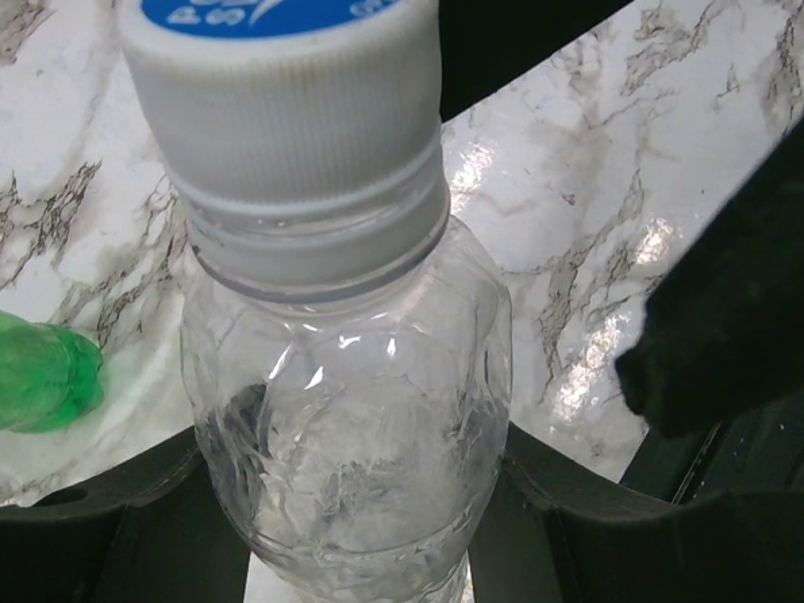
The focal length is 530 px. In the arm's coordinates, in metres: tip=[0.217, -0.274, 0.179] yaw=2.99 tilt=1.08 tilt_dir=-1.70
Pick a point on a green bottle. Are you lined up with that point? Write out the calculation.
Green bottle: pixel (22, 377)
Going straight down, the gripper lands at: (362, 397)
Gap right in the image ≈ -0.163 m
Gap up in the image ≈ 0.017 m
Image right, in the arm's axes = (cos(yaw), sin(yaw)) = (cos(2.99), sin(2.99)) = (-0.989, 0.151)
Image up, in the arm's axes = (-sin(yaw), cos(yaw)) = (-0.151, -0.989)
Move = gap right · image right + gap up · image up = -0.163 · (-0.989, 0.151) + 0.017 · (-0.151, -0.989) = (0.159, -0.041) m
Target = tip + move = (0.217, -0.274) + (0.159, -0.041) = (0.376, -0.315) m
Length of the move = √(0.159² + (-0.041)²) = 0.164 m
Lined up (within 0.02 m)? 0.164 ≥ 0.02, so no
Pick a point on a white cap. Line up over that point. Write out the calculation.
White cap: pixel (292, 108)
Going straight down, the gripper lands at: (362, 397)
Gap right in the image ≈ -0.001 m
Gap up in the image ≈ 0.023 m
Image right, in the arm's axes = (cos(yaw), sin(yaw)) = (cos(2.99), sin(2.99)) = (-0.989, 0.151)
Image up, in the arm's axes = (-sin(yaw), cos(yaw)) = (-0.151, -0.989)
Move = gap right · image right + gap up · image up = -0.001 · (-0.989, 0.151) + 0.023 · (-0.151, -0.989) = (-0.002, -0.023) m
Target = tip + move = (0.217, -0.274) + (-0.002, -0.023) = (0.215, -0.297) m
Length of the move = √((-0.002)² + (-0.023)²) = 0.023 m
Lined up to begin with (within 0.02 m)? 0.023 ≥ 0.02, so no
